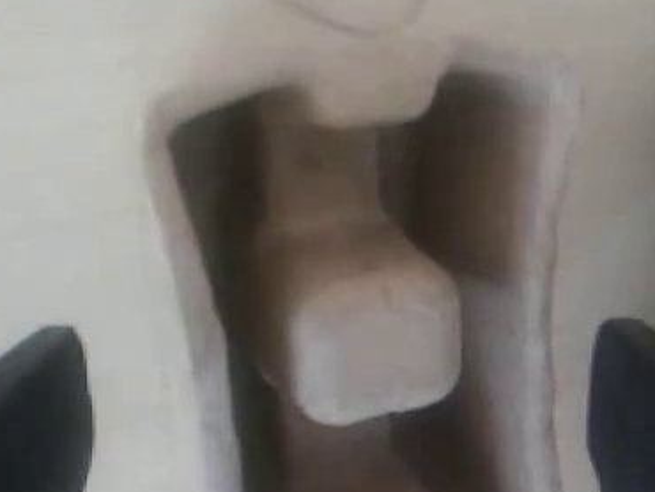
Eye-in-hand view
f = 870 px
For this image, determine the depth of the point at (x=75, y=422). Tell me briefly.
In camera coordinates, the point at (x=75, y=422) has a depth of 4.6 inches.
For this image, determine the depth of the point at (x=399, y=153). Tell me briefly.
In camera coordinates, the point at (x=399, y=153) has a depth of 6.5 inches.
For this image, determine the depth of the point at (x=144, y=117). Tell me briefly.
In camera coordinates, the point at (x=144, y=117) has a depth of 6.0 inches.
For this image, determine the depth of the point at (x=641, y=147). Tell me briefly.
In camera coordinates, the point at (x=641, y=147) has a depth of 7.4 inches.
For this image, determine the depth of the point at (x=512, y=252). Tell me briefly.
In camera coordinates, the point at (x=512, y=252) has a depth of 7.0 inches.
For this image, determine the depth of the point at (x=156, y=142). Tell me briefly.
In camera coordinates, the point at (x=156, y=142) has a depth of 6.0 inches.
